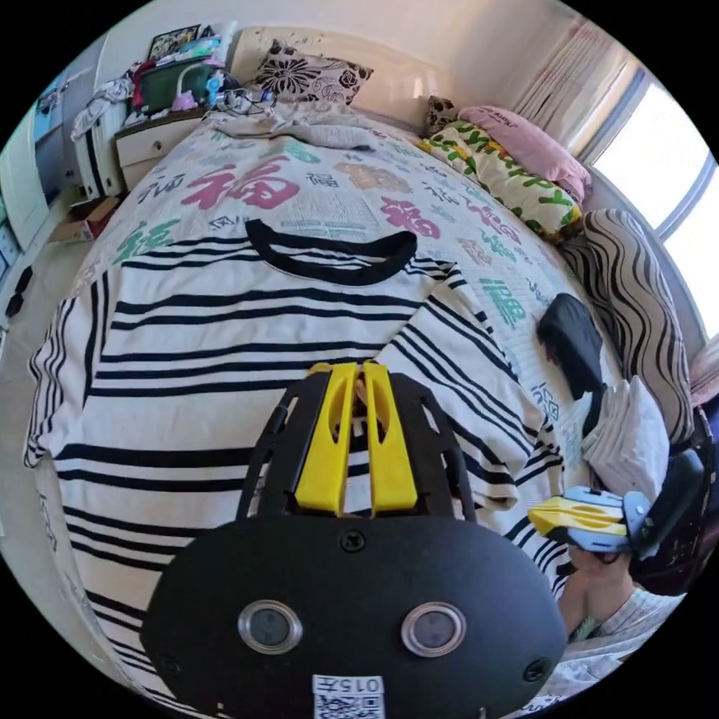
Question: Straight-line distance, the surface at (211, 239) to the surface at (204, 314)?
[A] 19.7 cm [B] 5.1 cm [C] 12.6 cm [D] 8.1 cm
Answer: C

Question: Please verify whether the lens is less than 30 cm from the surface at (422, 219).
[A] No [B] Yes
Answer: A

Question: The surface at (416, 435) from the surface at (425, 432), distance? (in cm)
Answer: 0.4 cm.

